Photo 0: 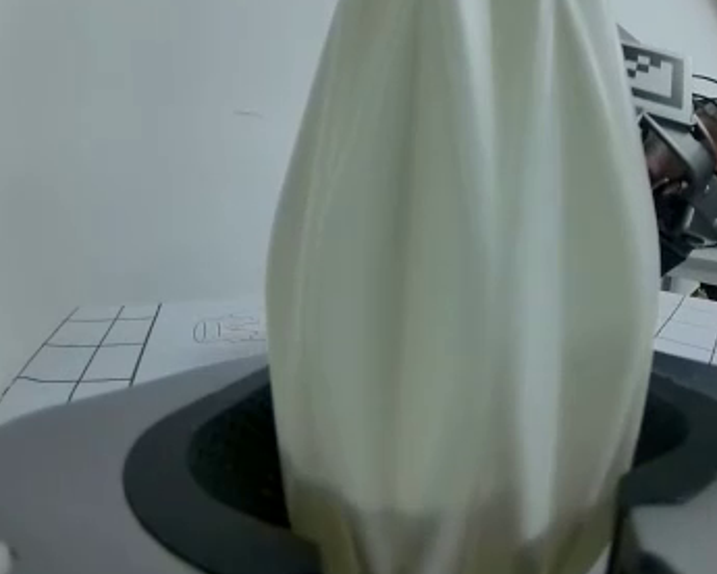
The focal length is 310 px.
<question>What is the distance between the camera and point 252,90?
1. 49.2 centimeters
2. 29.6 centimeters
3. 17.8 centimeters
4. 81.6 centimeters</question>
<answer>1</answer>
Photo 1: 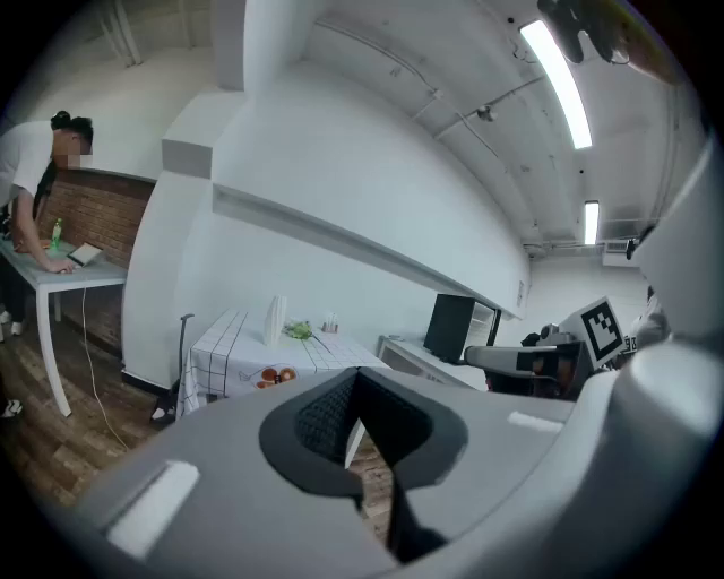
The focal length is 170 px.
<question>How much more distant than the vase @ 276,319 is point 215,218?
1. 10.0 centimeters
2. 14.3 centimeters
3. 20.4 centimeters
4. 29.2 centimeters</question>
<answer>4</answer>
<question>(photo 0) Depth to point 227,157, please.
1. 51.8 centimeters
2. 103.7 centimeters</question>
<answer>1</answer>
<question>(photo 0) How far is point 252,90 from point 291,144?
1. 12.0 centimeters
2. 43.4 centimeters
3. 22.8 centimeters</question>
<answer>1</answer>
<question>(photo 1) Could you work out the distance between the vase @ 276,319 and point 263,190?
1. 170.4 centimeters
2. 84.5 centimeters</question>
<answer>2</answer>
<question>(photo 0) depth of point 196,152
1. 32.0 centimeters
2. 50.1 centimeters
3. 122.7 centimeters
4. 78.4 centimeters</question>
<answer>2</answer>
